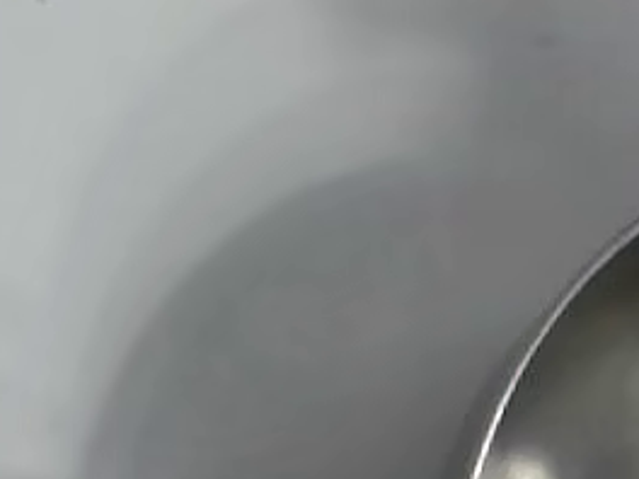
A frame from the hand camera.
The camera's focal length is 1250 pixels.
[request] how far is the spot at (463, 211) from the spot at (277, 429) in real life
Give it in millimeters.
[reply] roughly 83 millimeters
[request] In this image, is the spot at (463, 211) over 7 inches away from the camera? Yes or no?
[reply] yes
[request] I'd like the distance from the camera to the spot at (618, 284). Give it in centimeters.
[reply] 33.4 centimeters.
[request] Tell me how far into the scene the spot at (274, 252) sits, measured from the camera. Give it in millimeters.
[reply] It's about 342 millimeters away.
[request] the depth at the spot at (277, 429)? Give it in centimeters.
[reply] Roughly 33.6 centimeters.
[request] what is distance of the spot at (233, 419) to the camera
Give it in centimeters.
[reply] I'd estimate 33.3 centimeters.
